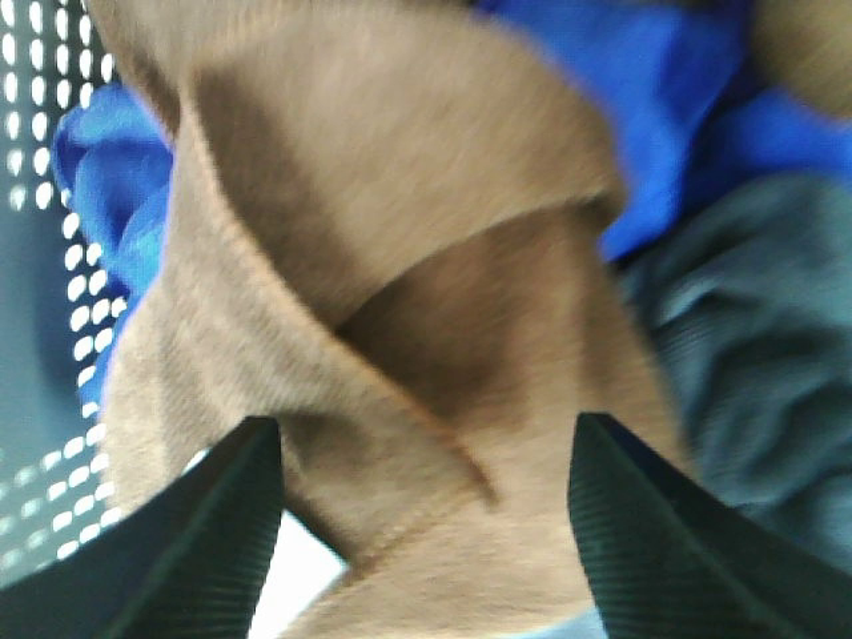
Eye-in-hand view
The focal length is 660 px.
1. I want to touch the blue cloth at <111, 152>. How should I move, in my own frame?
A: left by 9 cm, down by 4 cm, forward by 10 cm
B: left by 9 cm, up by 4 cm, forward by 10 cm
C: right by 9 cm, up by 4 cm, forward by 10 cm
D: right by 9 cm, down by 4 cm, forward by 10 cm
B: left by 9 cm, up by 4 cm, forward by 10 cm
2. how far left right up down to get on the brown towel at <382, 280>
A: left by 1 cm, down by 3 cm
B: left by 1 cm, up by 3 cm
B: left by 1 cm, up by 3 cm
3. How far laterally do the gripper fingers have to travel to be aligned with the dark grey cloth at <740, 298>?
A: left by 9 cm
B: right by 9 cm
B: right by 9 cm
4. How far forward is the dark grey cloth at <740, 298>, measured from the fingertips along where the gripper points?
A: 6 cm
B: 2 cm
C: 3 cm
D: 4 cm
A: 6 cm
